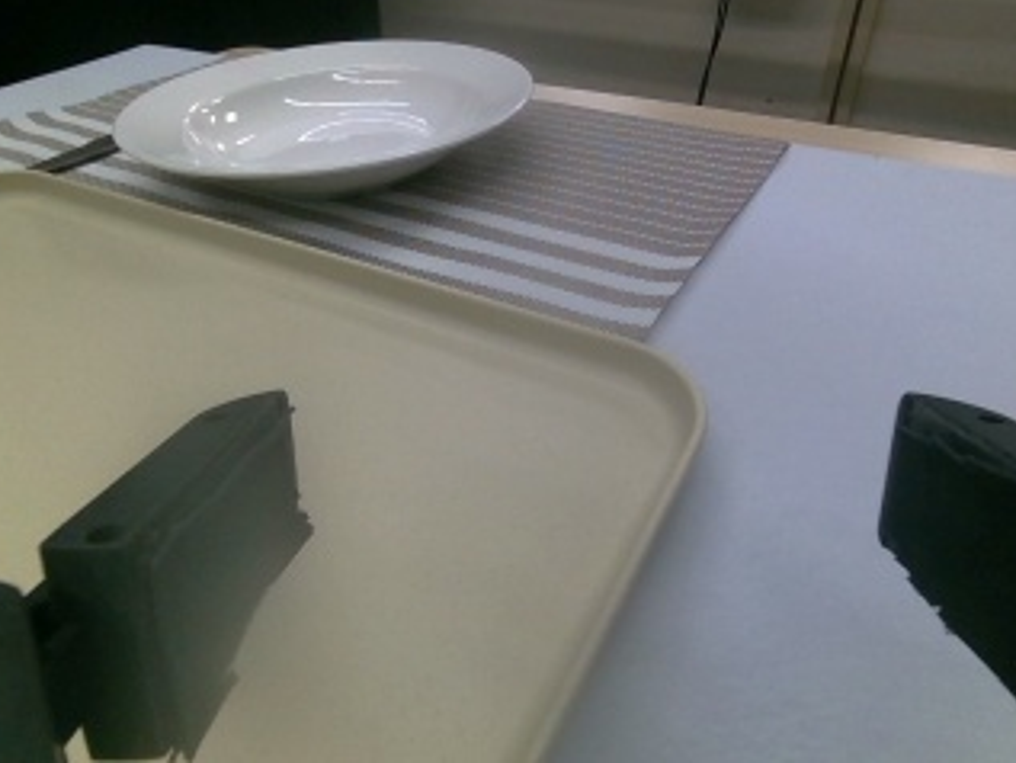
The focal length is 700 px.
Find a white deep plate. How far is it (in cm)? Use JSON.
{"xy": [318, 120], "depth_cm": 40.4}
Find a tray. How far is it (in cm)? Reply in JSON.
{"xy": [68, 312], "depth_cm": 25.8}
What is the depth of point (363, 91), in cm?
41.7
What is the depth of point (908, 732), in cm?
13.7
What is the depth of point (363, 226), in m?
0.309
